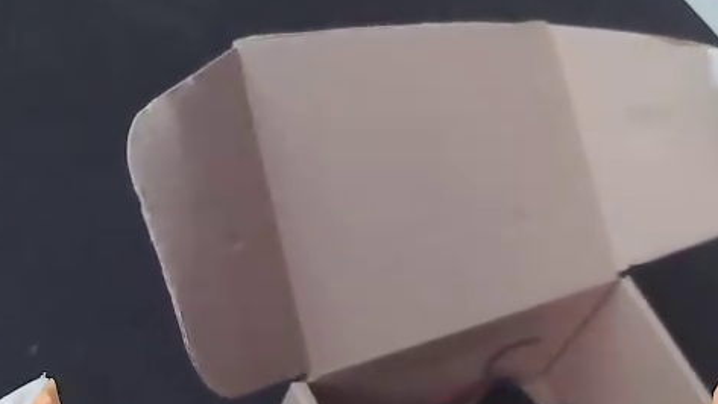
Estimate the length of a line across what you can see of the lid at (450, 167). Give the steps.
Real span ~ 12.7 cm
Endpoints: (405, 27), (498, 318)
Apparent span = sqrt((498 - 405)**2 + (318 - 27)**2) = 305 px
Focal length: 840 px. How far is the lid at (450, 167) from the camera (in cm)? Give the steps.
Depth = focal length * real span / apparent span = 840 * 12.7 / 305 = 35.0 cm
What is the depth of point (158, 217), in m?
0.226
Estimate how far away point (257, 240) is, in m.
0.281
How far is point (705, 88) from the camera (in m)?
0.359
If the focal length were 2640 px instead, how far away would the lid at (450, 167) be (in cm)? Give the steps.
Depth = focal length * real span / apparent span = 2640 * 12.7 / 305 = 109.9 cm
